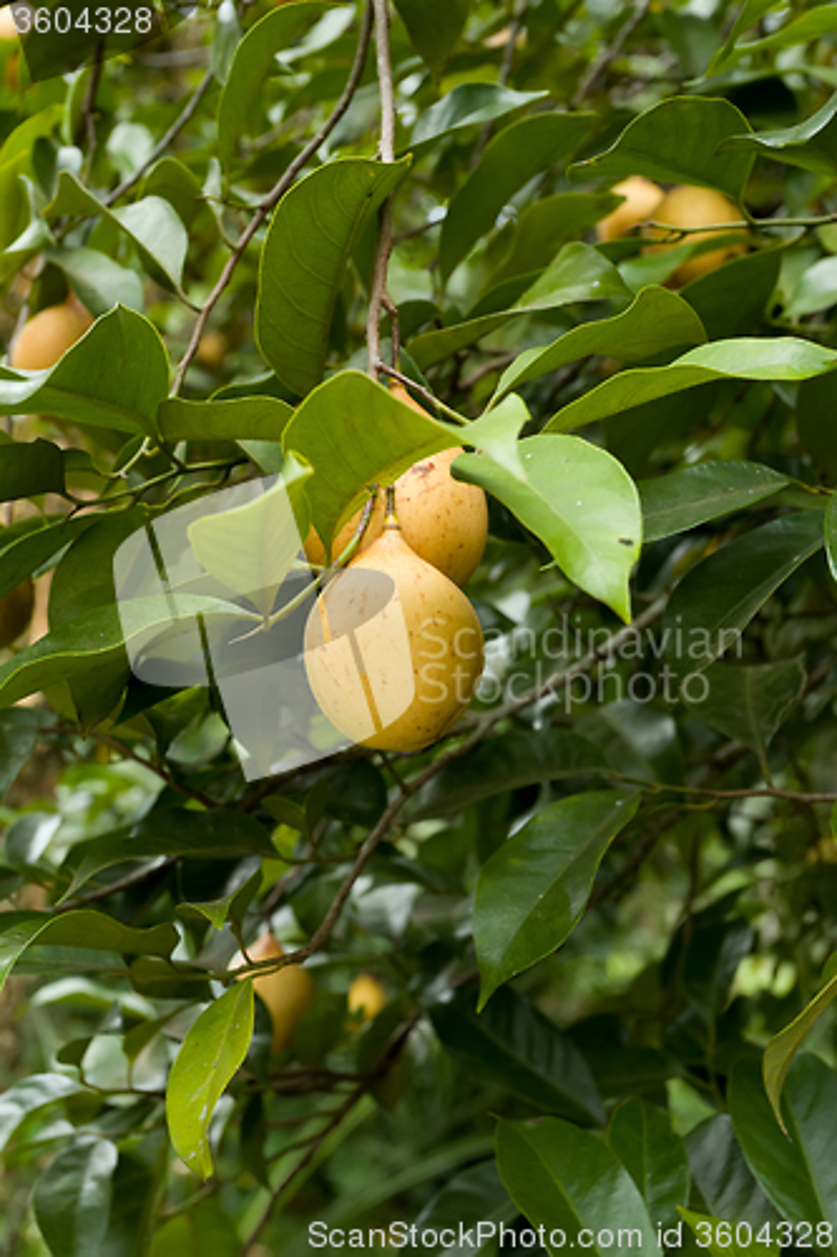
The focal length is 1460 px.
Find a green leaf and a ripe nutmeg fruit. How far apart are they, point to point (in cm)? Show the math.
Green leaf: at (315, 262), depth: about 49.9 cm
Ripe nutmeg fruit: at (393, 649), depth: about 45.4 cm
Offset in the image plane: about 13.5 cm
Depth offset = 49.9 - 45.4 = 4.5 cm
Straight-line distance = sqrt(offset in the image plane^2 + depth offset^2) = sqrt(13.5^2 + 4.5^2) = 14.2 cm
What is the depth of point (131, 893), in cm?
70.0
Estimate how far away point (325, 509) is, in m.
0.445
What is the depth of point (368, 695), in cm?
46.1
